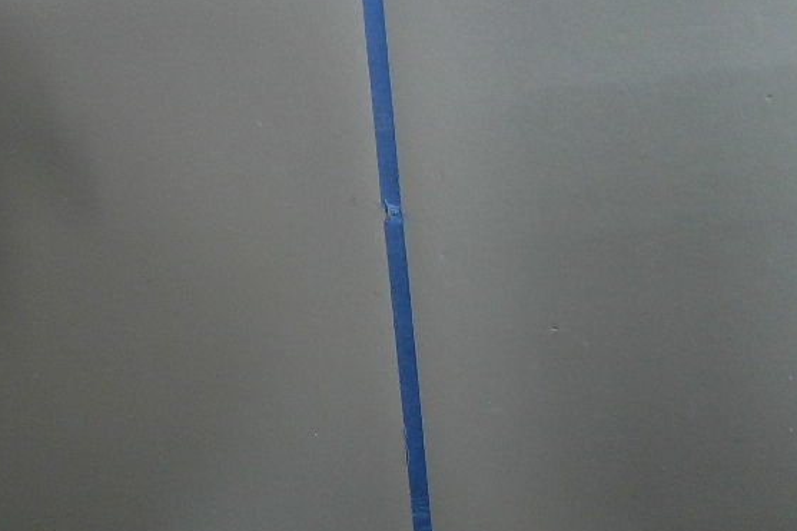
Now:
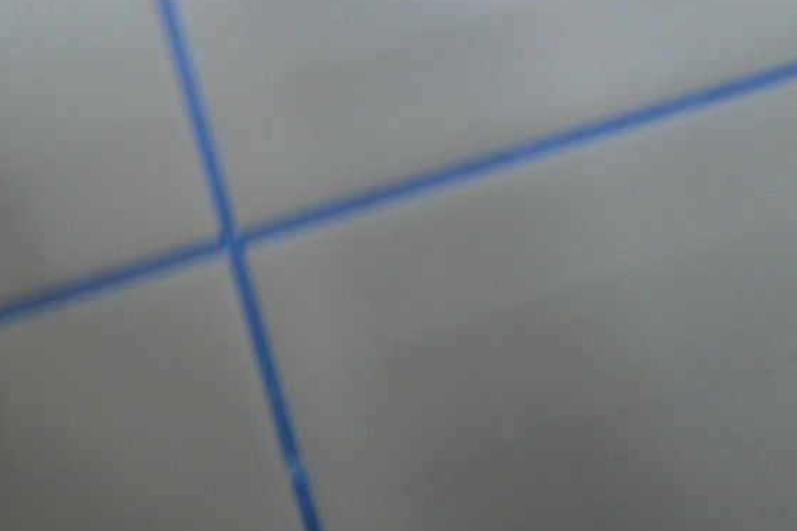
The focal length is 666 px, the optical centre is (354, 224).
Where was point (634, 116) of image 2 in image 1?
out of view
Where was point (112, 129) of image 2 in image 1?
out of view
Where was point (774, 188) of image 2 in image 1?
out of view
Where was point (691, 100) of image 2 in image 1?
out of view
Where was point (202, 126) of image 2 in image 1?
out of view
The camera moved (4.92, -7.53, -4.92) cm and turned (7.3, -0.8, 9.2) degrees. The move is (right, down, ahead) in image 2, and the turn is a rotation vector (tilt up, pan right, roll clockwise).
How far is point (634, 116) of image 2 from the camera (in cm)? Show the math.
Same point in image 1: out of view, so can't triangulate
Depth by eye ≈ 38.2 cm
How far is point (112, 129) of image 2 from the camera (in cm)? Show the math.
Same point in image 1: out of view, so can't triangulate
Depth by eye ≈ 38.1 cm
